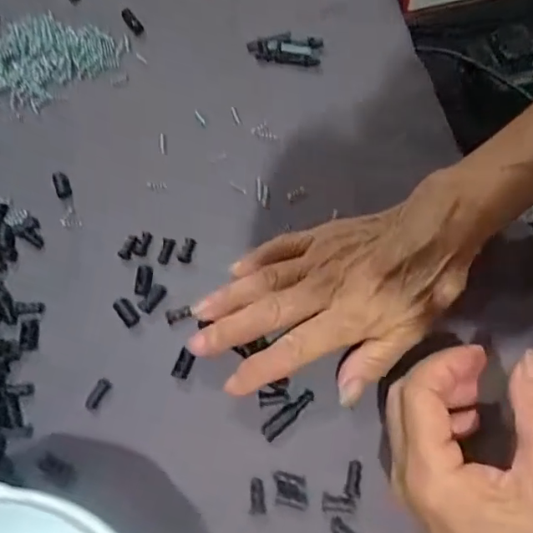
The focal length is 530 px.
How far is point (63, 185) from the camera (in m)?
0.363
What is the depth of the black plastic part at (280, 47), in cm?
40.8
